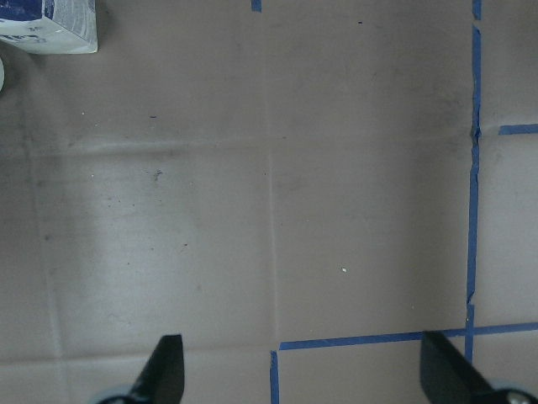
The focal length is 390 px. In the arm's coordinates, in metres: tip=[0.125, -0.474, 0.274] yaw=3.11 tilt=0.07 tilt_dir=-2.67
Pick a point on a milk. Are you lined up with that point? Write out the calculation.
Milk: at (47, 21)
Spot straight below the gripper: (268, 237)
Error right in the picture ~ -0.174 m
Error up in the picture ~ 0.193 m
Picture right, in the arm's axes = (cos(yaw), sin(yaw)) = (cos(3.11), sin(3.11)) = (-1.000, 0.032)
Picture up, in the arm's axes = (-sin(yaw), cos(yaw)) = (-0.032, -1.000)
Move = error right * picture right + error up * picture up = -0.174 * (-1.000, 0.032) + 0.193 * (-0.032, -1.000) = (0.168, -0.199) m
Target = tip + move = (0.125, -0.474) + (0.168, -0.199) = (0.293, -0.673) m
Distance to move = sqrt(0.168**2 + (-0.199)**2) = 0.260 m
Lined up (within 0.02 m)? 0.260 >= 0.02, so no
